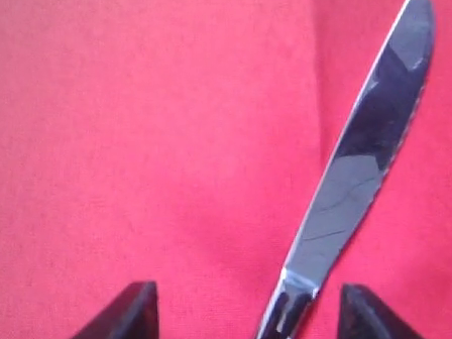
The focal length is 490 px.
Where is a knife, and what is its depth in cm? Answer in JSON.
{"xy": [372, 135], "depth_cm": 15.0}
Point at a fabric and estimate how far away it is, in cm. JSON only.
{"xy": [134, 123], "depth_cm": 15.2}
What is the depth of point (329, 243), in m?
0.143
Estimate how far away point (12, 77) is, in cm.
15.3
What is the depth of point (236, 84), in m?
0.155
